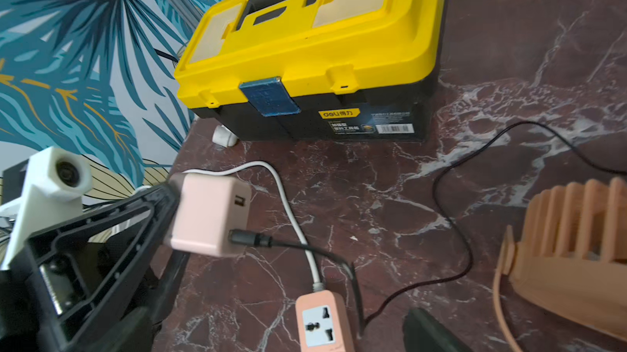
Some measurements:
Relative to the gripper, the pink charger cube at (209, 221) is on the left.
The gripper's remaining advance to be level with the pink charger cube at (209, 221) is 0.050 metres.
